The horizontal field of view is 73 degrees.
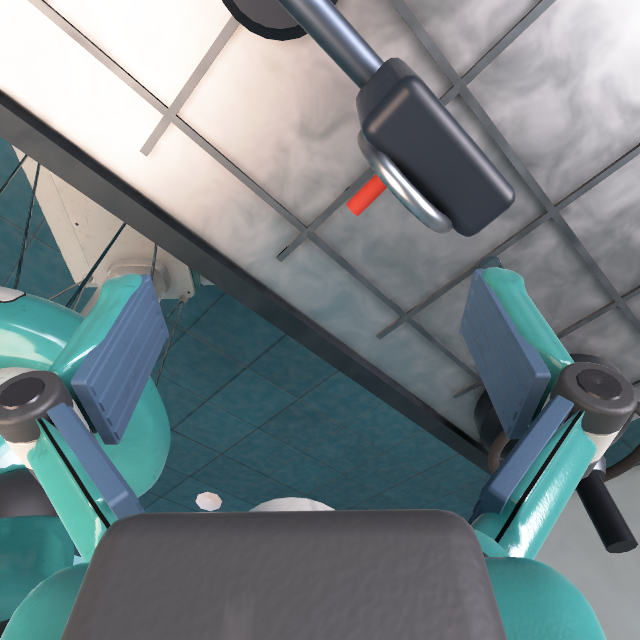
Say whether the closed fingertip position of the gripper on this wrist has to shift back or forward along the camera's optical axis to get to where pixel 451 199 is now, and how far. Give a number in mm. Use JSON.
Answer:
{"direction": "forward", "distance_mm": 87}

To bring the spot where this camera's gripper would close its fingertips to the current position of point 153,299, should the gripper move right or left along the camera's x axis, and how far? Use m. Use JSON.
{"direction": "left", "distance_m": 0.048}

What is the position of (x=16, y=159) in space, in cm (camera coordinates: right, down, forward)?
(-90.4, -47.8, 127.6)

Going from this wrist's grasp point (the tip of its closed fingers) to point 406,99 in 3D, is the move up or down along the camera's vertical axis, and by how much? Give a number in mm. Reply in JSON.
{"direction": "up", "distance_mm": 95}

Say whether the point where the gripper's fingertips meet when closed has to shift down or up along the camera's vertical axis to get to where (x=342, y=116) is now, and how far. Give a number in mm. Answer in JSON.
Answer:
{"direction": "up", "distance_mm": 192}

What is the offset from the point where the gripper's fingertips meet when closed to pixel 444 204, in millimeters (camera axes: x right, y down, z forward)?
(68, -55, 89)

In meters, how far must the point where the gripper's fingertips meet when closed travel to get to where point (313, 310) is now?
0.431

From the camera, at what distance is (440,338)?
0.600 meters

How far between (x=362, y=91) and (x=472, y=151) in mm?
81

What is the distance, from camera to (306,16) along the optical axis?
236 millimetres

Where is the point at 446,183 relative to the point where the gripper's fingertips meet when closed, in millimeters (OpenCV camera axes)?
(67, -64, 82)

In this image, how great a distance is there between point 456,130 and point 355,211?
90 millimetres

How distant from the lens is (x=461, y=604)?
0.098 ft

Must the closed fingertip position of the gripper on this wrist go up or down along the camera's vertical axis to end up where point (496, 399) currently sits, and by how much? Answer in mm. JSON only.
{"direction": "down", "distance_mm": 27}

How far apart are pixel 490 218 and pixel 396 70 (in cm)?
9.0

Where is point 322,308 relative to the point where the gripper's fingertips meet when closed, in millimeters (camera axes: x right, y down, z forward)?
(6, -9, 429)

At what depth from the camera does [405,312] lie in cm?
56.6

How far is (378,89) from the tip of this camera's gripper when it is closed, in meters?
0.142

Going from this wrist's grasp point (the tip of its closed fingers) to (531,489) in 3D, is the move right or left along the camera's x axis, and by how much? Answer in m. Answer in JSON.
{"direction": "right", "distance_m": 0.039}

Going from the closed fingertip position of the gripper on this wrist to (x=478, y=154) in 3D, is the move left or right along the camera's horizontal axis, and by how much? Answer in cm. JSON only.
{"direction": "right", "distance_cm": 8.1}
